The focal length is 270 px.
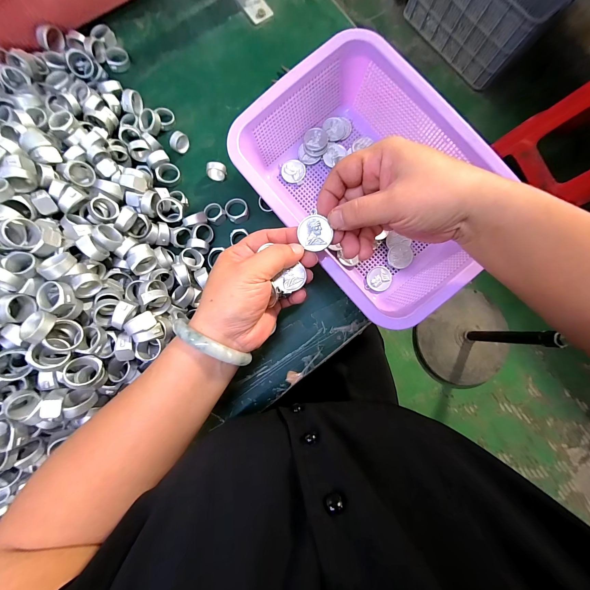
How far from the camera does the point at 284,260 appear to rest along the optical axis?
0.690 ft

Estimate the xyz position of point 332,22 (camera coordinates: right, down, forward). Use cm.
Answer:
(5.1, -36.8, 36.5)

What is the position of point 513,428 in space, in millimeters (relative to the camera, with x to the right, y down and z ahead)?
(853, 519, 1055)

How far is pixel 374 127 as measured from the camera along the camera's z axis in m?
0.326

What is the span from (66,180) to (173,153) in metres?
0.121

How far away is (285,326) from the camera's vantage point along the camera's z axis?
1.051 feet

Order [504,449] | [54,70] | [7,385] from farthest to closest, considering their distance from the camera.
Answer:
[504,449] → [54,70] → [7,385]

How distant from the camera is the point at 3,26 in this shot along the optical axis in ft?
0.961

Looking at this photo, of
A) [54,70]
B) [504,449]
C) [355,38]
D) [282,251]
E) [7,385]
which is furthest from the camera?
[504,449]

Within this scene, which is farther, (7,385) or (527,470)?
(527,470)

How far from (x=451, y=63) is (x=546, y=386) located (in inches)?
54.46

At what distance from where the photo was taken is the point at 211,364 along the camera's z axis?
203 mm

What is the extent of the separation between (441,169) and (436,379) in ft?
3.451

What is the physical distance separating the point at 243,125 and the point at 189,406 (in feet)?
0.858

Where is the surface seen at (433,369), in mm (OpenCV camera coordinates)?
(528, 283, 1030)

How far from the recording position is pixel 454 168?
0.172m

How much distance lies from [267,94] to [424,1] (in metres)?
1.363

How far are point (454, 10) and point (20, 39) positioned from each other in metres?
1.400

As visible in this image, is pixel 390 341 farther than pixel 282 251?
Yes

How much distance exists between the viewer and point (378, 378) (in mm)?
488

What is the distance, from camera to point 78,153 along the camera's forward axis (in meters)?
0.281

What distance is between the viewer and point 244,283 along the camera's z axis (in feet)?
0.635

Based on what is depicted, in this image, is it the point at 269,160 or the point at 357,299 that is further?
the point at 269,160
